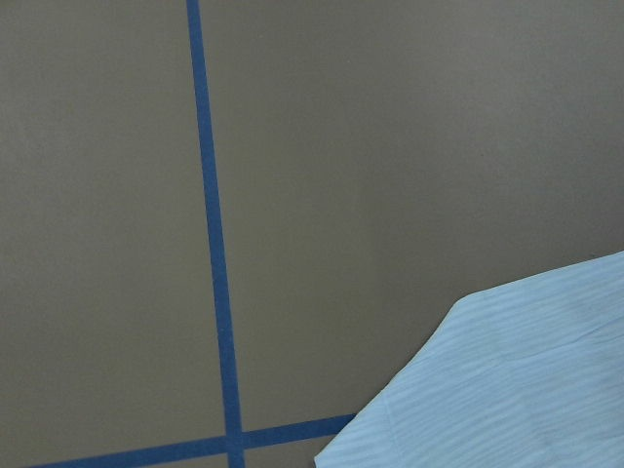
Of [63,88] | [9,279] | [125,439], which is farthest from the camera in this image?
[63,88]

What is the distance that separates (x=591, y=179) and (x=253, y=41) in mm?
278

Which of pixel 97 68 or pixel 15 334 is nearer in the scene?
pixel 15 334

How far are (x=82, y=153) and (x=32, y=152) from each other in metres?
0.036

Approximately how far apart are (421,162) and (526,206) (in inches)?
3.18

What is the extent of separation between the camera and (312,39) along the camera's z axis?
364 millimetres

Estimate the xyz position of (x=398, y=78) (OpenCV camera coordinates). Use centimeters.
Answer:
(6.7, -12.4, 35.5)

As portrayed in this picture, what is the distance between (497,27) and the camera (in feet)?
1.217

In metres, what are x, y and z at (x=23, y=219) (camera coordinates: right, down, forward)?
(-0.201, -0.012, 0.315)

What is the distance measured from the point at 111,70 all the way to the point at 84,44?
3.5cm

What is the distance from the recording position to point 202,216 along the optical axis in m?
0.318

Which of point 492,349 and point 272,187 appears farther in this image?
point 272,187

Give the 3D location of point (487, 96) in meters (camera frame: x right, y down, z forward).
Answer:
(0.135, -0.109, 0.351)

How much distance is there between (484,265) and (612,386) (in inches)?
4.26

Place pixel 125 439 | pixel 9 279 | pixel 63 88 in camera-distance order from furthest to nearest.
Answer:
1. pixel 63 88
2. pixel 9 279
3. pixel 125 439

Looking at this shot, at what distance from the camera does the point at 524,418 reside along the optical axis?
0.279 metres

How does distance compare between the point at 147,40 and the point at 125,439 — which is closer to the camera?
the point at 125,439

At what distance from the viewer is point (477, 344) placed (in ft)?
0.956

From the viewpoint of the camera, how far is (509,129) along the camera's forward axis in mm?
343

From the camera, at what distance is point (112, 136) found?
0.335 meters

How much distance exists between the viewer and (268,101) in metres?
0.346

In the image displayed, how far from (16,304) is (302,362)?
19.2 centimetres

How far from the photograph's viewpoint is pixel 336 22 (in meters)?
0.370
